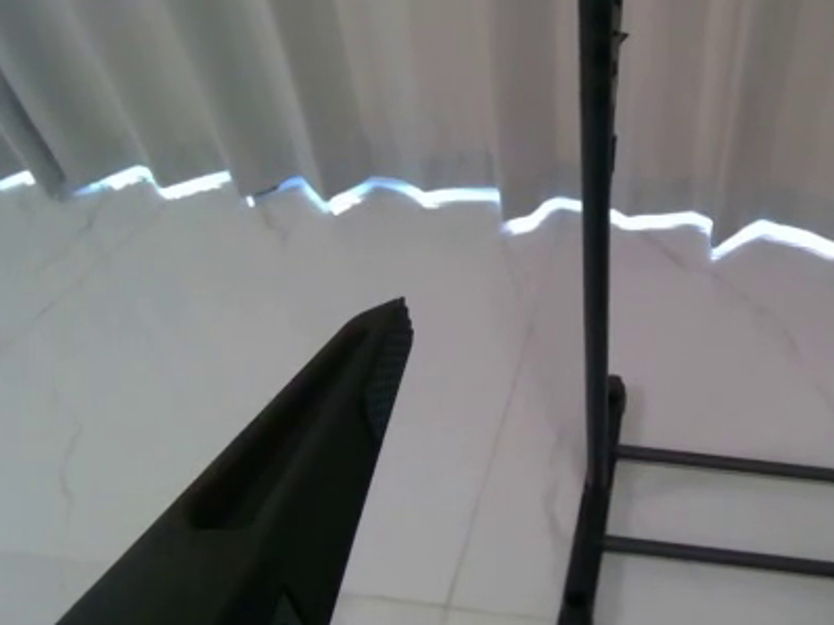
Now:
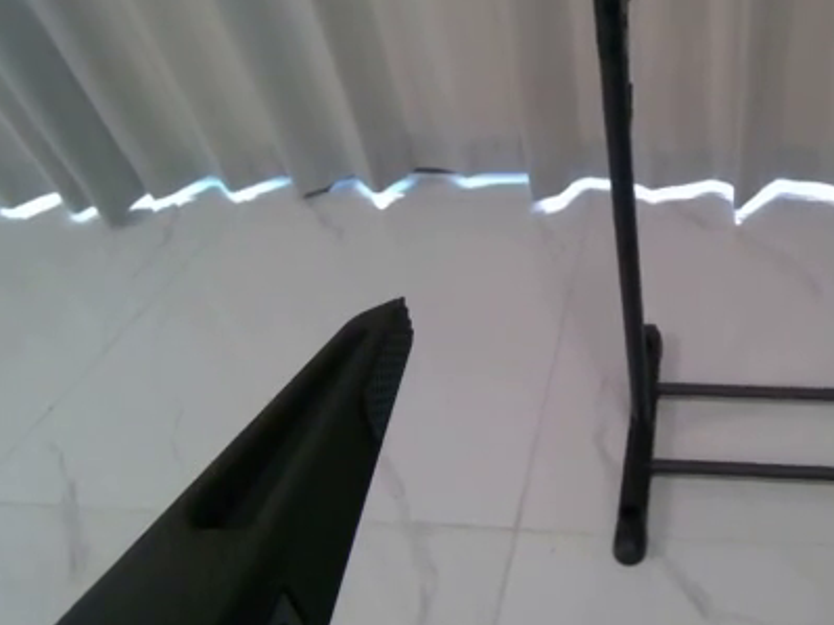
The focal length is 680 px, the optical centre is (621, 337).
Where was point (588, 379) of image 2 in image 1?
[542, 432]
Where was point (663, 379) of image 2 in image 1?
[624, 440]
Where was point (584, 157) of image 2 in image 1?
[557, 177]
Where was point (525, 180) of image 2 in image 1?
[494, 197]
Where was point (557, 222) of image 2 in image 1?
[523, 246]
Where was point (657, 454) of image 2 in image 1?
[611, 529]
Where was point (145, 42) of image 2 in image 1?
[76, 8]
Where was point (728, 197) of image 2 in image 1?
[706, 232]
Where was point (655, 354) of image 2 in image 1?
[617, 409]
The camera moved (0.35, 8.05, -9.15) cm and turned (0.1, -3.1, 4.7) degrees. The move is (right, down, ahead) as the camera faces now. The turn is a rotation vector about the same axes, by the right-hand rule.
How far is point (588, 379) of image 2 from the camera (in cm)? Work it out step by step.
In image 1: (542, 432)
Lens distortion: small
With the camera's turn undone = (542, 432) rotated by (-0.1, 3.1, -4.7) degrees = (587, 437)
Parallax in y = 437 − 379 = 58 px
Pixels from centre = 437 − 337 = 100 px
Depth = (focal length × move down − pixels from centre × move ahead) / parallax = (680 × 8.05 − 100 × (-9.15)) / 58 = (5474 − (-915)) / 58 = 6389 / 58 = 110.2 cm
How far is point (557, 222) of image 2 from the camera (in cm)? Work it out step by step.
In image 1: (523, 246)
Lens distortion: small
With the camera's turn undone = (523, 246) rotated by (-0.1, 3.1, -4.7) degrees = (553, 255)
Parallax in y = 255 − 222 = 33 px
Pixels from centre = 255 − 337 = -82 px
Depth = (focal length × move down − pixels from centre × move ahead) / parallax = (680 × 8.05 − (-82) × (-9.15)) / 33 = (5474 − 750.3) / 33 = 4723.7 / 33 = 143.1 cm
